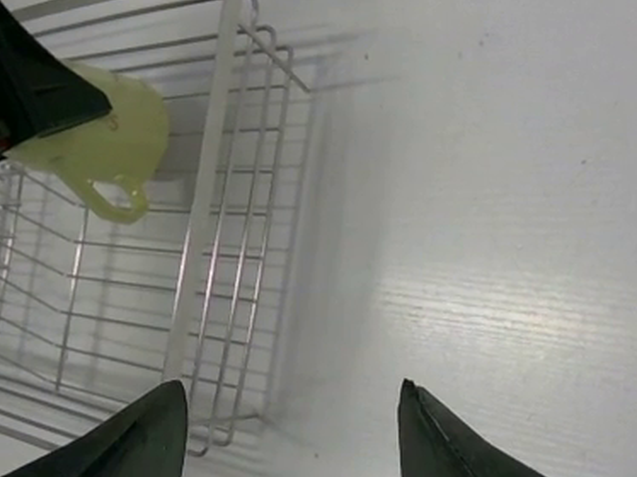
Question: How far does the yellow mug lie from the point of view of this shot?
Answer: Approximately 0.48 m.

Question: Which way should the end effector shift to line up with the yellow mug, left or right?
Answer: Left.

